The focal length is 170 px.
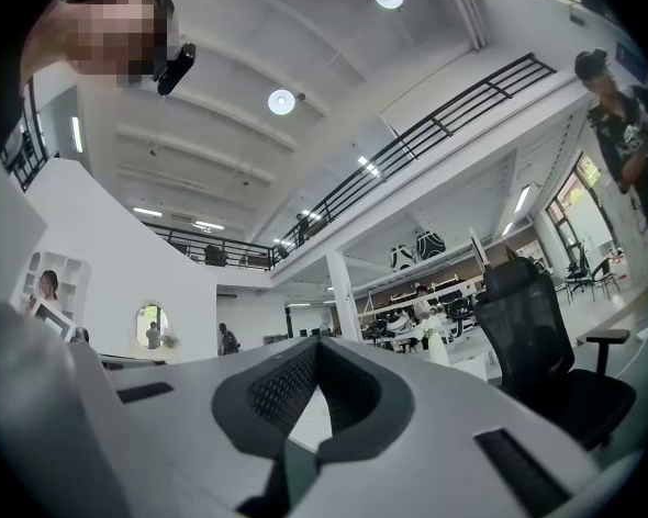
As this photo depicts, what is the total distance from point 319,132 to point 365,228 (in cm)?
360.3

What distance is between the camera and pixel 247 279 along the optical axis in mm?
4203

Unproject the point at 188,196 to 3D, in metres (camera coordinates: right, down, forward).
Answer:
(-5.499, -2.502, 5.310)

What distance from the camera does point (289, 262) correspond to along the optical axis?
393.4 centimetres

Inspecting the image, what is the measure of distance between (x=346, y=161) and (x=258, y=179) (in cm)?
329.5

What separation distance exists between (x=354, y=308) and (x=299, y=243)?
2.39 metres

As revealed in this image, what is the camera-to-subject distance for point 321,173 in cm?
573.3

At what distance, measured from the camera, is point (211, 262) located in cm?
415.1

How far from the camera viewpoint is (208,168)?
14.968 ft

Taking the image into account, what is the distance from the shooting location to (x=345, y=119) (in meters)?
3.37

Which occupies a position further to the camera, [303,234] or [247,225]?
[247,225]

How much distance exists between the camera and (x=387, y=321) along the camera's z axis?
229.8 centimetres

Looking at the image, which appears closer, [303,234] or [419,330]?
[419,330]

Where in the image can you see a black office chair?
[536, 338]

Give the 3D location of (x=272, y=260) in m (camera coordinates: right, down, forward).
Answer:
(-1.612, 0.055, 5.073)

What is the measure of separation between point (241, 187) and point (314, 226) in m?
3.99

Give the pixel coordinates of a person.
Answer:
(621,120)

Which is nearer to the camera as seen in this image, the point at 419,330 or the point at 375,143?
the point at 419,330

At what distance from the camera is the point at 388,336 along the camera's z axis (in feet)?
6.98
